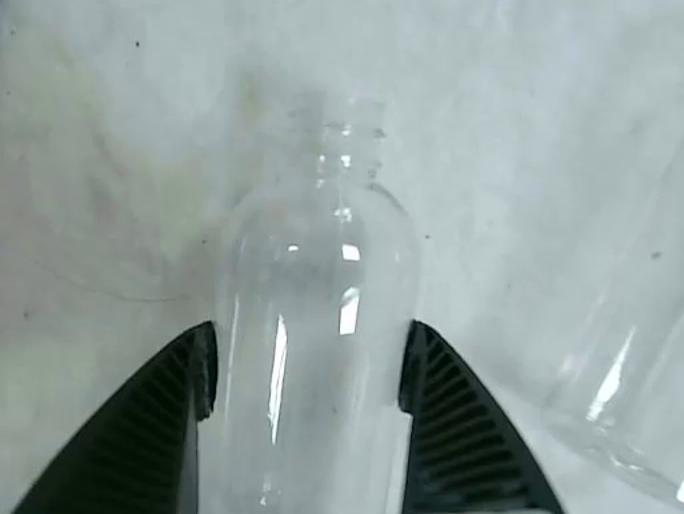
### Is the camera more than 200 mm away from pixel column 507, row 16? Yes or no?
No.

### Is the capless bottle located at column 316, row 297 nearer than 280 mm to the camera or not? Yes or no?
Yes.

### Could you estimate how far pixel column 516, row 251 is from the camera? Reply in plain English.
Along the camera's viewing axis, pixel column 516, row 251 is 138 mm out.

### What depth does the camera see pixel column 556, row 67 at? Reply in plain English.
The depth of pixel column 556, row 67 is 135 mm.

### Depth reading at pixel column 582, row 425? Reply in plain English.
Along the camera's viewing axis, pixel column 582, row 425 is 148 mm out.

